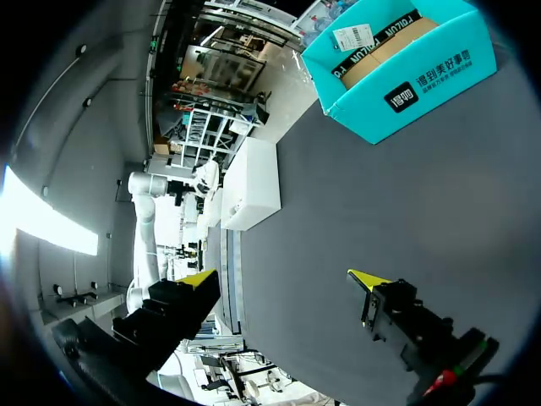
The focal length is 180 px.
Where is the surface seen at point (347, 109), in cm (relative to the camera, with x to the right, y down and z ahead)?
(10.6, -16.4, 25.0)

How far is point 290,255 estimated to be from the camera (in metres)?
0.572

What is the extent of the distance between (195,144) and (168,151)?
3.990 ft

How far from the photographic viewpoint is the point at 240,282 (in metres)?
0.969

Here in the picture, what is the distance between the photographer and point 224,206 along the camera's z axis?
36.26 inches

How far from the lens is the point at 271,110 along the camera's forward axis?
2919mm

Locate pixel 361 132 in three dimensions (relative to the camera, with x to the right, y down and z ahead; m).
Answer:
(0.154, -0.150, 0.304)

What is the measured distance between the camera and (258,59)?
3.542 m

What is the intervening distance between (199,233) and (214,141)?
2.630 m

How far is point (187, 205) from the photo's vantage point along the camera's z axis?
3975 millimetres

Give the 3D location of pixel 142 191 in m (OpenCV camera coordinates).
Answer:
(-0.618, -0.073, 0.597)

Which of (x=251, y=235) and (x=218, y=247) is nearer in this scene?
(x=251, y=235)

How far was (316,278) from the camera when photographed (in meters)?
0.452

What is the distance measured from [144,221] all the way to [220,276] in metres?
1.031

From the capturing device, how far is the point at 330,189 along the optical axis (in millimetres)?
454

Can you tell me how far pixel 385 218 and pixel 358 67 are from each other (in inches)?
17.05

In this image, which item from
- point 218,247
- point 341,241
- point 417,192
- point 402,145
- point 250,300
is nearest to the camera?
point 417,192

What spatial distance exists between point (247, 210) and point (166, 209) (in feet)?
14.460

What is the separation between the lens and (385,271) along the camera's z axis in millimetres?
291

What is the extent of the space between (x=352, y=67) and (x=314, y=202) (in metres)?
0.441

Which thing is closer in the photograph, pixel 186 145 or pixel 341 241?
pixel 341 241

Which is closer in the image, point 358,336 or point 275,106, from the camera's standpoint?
point 358,336

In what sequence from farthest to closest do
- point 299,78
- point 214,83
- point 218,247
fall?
point 214,83
point 299,78
point 218,247
